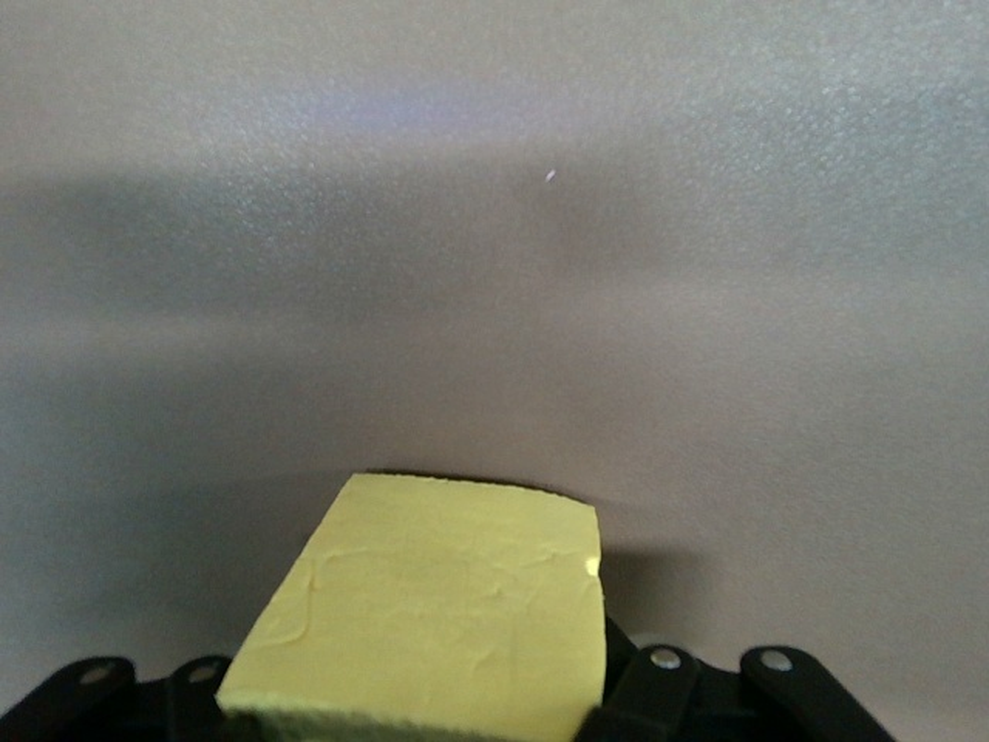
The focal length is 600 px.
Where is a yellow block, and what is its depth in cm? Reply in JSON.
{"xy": [438, 606], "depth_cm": 11.0}
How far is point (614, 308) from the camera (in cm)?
12.8
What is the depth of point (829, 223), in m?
0.117
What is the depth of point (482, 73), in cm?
11.7
